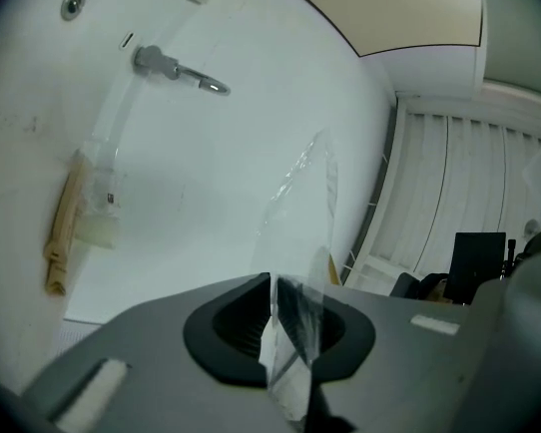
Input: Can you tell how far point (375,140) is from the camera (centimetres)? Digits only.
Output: 119.9
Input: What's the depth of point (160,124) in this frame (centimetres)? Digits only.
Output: 31.0
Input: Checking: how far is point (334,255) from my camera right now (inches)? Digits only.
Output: 52.7
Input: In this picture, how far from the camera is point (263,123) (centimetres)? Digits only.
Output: 49.2
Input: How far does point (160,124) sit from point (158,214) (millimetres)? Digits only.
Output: 254
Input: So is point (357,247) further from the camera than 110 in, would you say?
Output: nope
